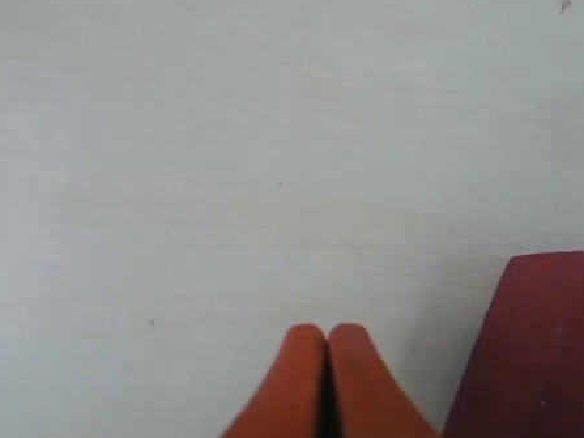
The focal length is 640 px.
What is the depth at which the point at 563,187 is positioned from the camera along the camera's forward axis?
22.2 cm

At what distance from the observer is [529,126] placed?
0.733ft

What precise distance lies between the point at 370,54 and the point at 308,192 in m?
0.053

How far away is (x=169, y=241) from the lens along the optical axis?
0.203 metres

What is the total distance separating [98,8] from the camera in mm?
210

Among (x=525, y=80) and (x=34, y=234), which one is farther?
(x=525, y=80)

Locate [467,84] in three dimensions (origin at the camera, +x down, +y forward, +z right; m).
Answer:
(-0.047, 0.222, 0.061)

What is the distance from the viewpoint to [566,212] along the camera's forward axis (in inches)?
8.70

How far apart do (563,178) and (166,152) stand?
0.136 metres

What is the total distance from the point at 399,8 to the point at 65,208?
0.129 metres

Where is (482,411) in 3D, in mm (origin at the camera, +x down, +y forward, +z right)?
(53, 179, 53)

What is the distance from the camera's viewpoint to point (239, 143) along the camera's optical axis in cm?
21.0

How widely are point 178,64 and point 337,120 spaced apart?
0.055 m

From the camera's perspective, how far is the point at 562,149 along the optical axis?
8.81 inches

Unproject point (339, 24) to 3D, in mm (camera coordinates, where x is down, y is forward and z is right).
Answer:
(-67, 219, 16)

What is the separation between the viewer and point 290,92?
0.703 ft

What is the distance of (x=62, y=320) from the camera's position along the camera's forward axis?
19.7cm

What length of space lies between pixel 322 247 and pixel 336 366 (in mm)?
111

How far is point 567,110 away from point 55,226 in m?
0.177
